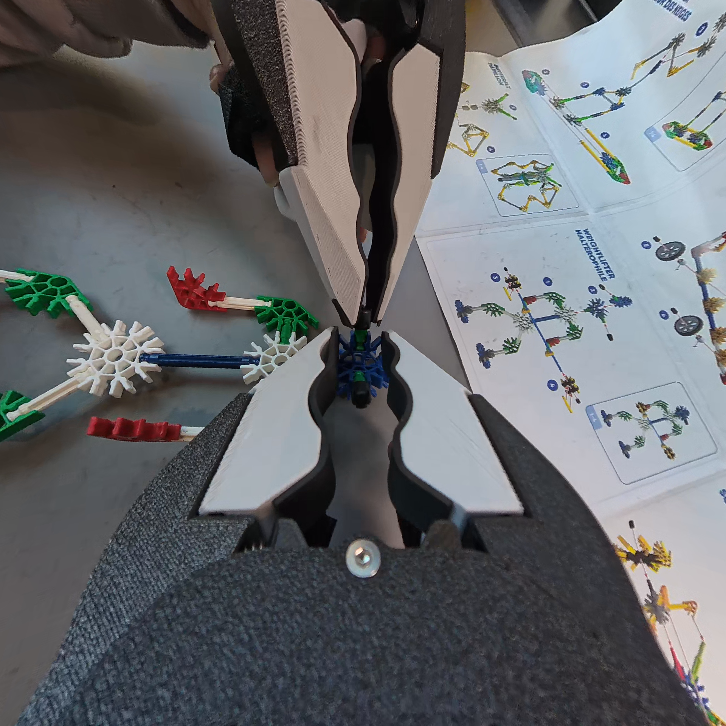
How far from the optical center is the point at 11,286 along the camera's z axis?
0.15 m

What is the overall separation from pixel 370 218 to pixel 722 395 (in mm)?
244

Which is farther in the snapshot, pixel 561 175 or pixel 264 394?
pixel 561 175

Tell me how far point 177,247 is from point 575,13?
487mm

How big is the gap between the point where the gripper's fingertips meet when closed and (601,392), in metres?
0.15

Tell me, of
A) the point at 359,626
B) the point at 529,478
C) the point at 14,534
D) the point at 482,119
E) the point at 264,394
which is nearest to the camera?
the point at 359,626

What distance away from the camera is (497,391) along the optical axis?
177mm

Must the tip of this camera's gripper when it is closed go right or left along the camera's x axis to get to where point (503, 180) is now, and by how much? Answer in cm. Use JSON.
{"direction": "right", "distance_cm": 10.7}

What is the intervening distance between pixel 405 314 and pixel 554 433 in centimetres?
10.9

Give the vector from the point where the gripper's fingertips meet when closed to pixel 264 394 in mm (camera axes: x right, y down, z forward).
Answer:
(-30, 24, -59)

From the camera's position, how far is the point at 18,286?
147mm

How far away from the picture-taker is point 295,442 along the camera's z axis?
78 mm

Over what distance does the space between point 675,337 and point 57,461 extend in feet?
1.17

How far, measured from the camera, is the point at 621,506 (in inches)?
6.48

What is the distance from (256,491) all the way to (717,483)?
0.26m

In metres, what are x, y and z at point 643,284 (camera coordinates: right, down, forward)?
(0.197, -0.055, 0.214)

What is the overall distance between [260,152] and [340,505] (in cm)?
15.4

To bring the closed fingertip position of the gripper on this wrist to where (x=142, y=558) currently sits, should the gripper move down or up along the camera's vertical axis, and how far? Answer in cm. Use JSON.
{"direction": "down", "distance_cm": 5.0}

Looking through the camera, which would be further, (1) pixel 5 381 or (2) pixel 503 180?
(2) pixel 503 180

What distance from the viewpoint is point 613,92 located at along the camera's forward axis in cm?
26.0

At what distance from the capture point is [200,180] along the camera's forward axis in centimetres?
19.7

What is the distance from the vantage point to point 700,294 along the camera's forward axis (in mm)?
208

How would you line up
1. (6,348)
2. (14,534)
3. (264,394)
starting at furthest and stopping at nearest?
1. (6,348)
2. (14,534)
3. (264,394)

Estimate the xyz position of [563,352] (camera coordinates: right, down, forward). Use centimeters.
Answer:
(12.6, -0.6, 19.1)

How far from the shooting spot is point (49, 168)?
185mm

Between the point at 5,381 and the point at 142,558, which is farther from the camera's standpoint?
the point at 5,381

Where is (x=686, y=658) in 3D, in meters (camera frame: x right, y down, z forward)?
(0.154, 0.141, 0.145)
